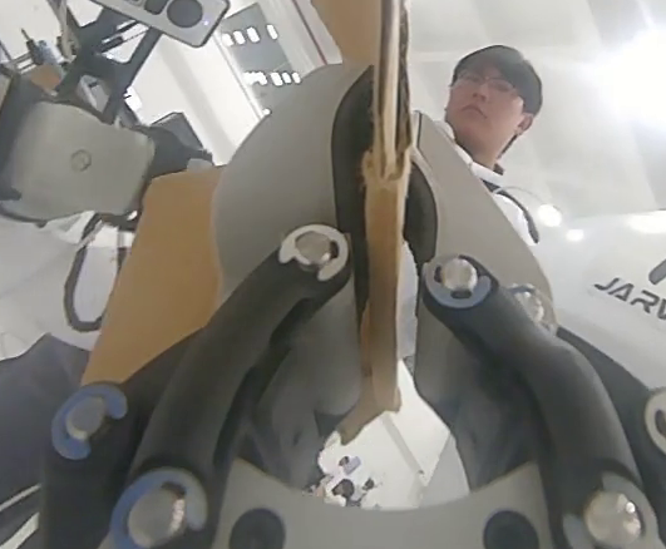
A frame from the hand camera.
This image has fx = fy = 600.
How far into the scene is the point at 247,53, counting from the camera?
7.16 metres

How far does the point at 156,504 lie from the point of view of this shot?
0.07 metres

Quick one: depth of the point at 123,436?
0.08 metres

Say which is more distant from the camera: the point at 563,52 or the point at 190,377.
the point at 563,52

